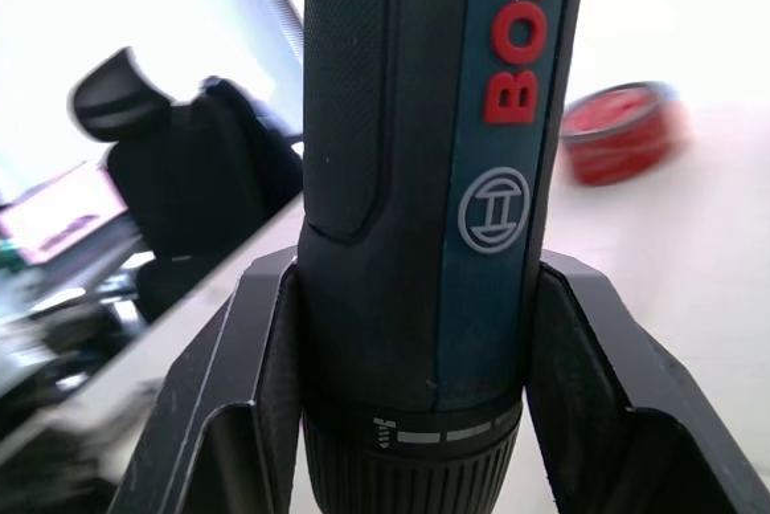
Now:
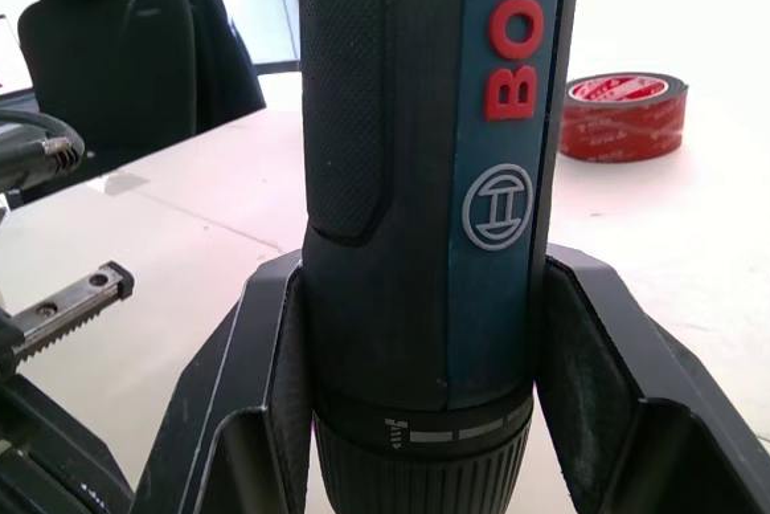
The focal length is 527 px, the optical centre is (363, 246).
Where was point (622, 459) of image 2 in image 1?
on the gripper
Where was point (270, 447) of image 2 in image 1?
on the gripper
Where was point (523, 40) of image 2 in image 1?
on the gripper
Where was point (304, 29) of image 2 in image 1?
on the gripper
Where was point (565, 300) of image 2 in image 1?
on the gripper
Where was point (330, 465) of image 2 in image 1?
on the gripper
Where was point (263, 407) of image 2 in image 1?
on the gripper
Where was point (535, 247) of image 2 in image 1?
on the gripper
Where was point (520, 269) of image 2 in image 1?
on the gripper
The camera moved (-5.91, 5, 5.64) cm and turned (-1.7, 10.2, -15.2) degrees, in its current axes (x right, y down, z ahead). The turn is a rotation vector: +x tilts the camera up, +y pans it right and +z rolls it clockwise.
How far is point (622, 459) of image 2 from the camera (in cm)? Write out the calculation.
Match in image 1: it moves with the camera, so can't triangulate
Depth by eye ~ 6.0 cm
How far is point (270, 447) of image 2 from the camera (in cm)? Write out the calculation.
Match in image 1: it moves with the camera, so can't triangulate
Depth by eye ~ 6.1 cm
